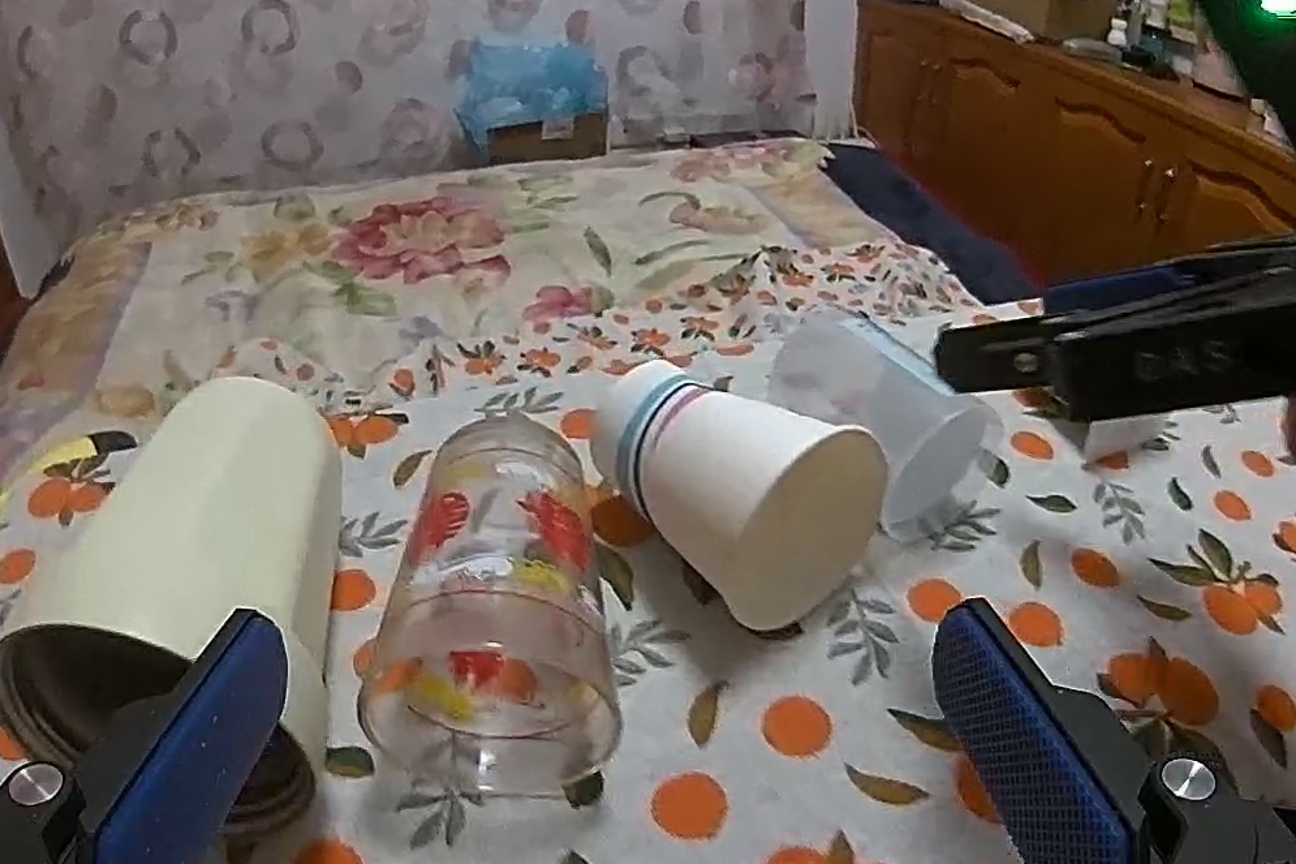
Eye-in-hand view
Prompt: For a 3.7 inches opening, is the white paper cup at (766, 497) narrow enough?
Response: Yes.

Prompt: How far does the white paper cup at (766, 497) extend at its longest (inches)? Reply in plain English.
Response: The overall length of the white paper cup at (766, 497) works out to 3.8 inches.

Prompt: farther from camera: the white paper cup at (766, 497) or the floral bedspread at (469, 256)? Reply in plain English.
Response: Between the white paper cup at (766, 497) and the floral bedspread at (469, 256), the object deeper in the scene is the floral bedspread.

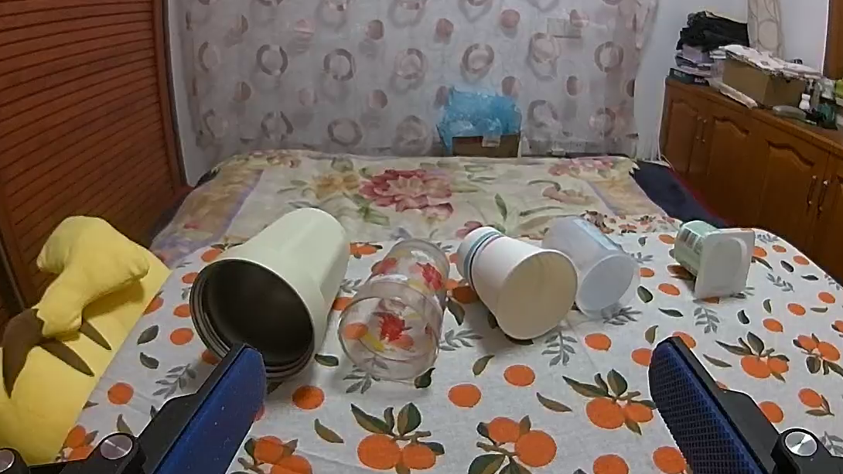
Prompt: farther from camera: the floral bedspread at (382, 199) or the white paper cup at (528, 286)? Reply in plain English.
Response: Between the floral bedspread at (382, 199) and the white paper cup at (528, 286), the object deeper in the scene is the floral bedspread.

